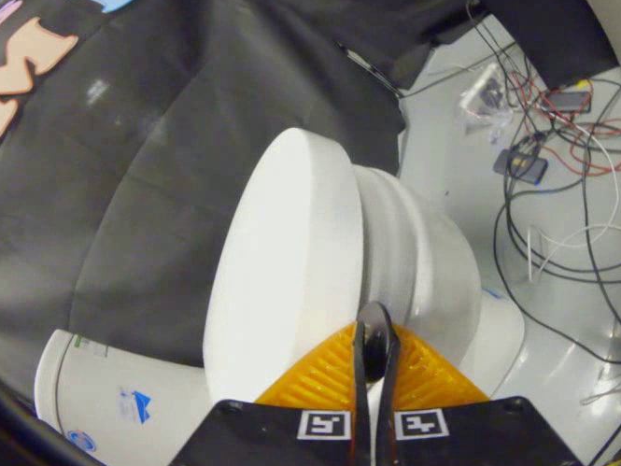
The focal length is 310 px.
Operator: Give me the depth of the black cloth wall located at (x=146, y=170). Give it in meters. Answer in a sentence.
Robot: From the lens, the black cloth wall located at (x=146, y=170) is about 0.604 m away.
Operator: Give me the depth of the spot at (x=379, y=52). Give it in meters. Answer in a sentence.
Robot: From the lens, the spot at (x=379, y=52) is about 0.907 m away.
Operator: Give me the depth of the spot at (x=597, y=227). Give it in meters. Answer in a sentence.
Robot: From the lens, the spot at (x=597, y=227) is about 0.297 m away.
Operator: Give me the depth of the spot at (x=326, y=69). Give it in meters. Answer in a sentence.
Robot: From the lens, the spot at (x=326, y=69) is about 0.818 m away.
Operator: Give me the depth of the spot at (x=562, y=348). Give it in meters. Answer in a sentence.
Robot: From the lens, the spot at (x=562, y=348) is about 0.287 m away.
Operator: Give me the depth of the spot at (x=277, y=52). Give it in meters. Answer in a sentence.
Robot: From the lens, the spot at (x=277, y=52) is about 0.744 m away.
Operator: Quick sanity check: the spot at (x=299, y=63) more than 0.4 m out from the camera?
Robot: yes
